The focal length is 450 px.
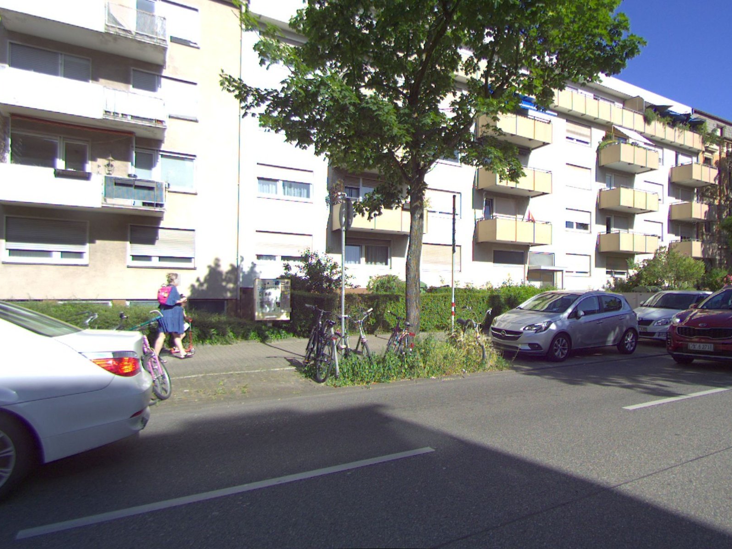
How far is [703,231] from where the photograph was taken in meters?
34.9

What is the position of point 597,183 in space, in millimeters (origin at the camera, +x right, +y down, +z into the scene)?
(15293, -5793, 29021)

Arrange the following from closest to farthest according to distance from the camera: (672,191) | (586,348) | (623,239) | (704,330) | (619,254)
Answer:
(704,330)
(586,348)
(623,239)
(619,254)
(672,191)

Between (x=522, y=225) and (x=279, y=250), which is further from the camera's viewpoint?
(x=522, y=225)

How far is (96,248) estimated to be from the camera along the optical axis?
1633 cm

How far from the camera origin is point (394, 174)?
9.71 metres

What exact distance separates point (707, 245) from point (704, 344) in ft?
100

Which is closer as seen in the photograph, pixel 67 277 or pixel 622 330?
pixel 622 330

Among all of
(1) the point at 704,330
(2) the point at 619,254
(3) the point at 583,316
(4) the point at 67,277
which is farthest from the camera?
(2) the point at 619,254

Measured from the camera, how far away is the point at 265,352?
30.5 ft

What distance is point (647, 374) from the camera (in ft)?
24.3

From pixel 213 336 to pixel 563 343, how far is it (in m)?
8.00

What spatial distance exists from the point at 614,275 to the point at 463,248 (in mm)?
13002

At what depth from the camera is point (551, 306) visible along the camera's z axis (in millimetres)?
9871

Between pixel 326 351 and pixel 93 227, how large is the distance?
42.1 ft

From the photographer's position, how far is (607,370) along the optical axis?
774 cm

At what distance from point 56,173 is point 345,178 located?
35.6ft

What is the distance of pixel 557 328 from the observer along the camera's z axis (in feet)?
31.0

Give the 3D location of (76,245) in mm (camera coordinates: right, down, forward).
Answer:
(-10049, -971, 16198)

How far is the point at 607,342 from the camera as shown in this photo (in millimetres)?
11497

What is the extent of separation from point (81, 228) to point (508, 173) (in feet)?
47.7

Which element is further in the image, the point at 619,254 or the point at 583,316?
the point at 619,254

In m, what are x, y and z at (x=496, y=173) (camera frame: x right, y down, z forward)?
(2.68, -1.99, 9.11)
